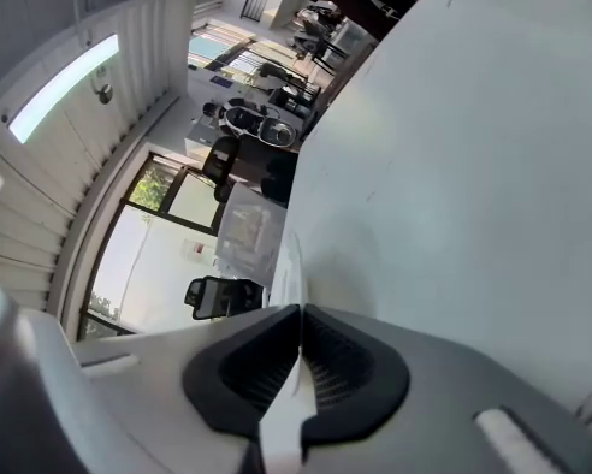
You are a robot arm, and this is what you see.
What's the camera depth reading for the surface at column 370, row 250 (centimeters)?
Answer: roughly 12.7 centimeters
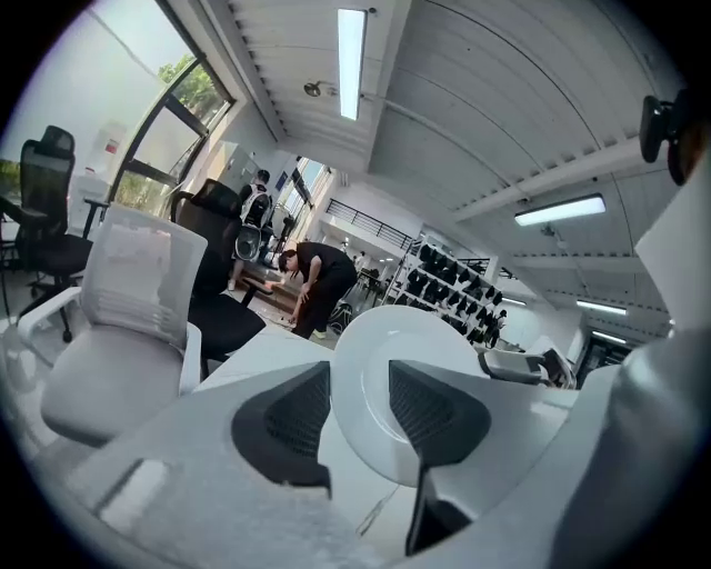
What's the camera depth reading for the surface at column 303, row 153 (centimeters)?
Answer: roughly 276.7 centimeters
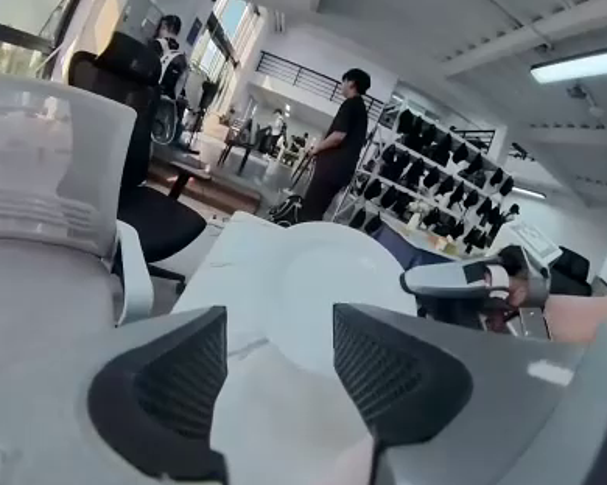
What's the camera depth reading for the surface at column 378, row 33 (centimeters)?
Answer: roughly 227.4 centimeters
